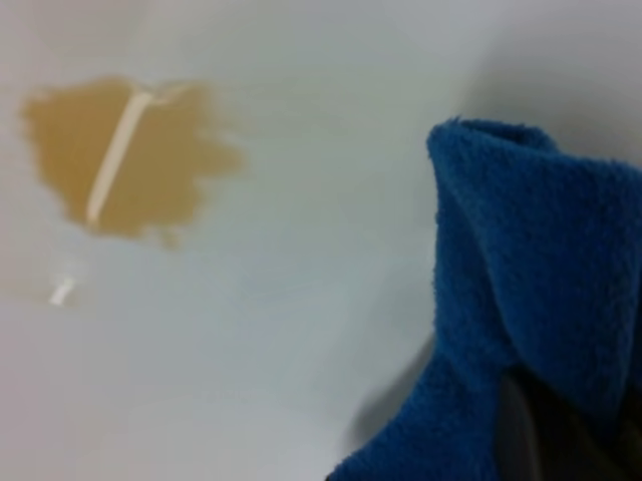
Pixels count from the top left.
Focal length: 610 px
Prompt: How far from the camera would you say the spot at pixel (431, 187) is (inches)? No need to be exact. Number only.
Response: 6

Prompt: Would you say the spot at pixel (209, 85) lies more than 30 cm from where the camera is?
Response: no

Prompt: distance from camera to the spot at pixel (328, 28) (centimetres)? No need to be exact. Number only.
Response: 16

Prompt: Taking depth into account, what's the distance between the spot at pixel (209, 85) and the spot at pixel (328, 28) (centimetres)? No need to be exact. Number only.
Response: 4

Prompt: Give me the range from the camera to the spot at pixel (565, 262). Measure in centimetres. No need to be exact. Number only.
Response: 11

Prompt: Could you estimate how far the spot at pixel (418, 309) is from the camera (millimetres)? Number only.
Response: 166

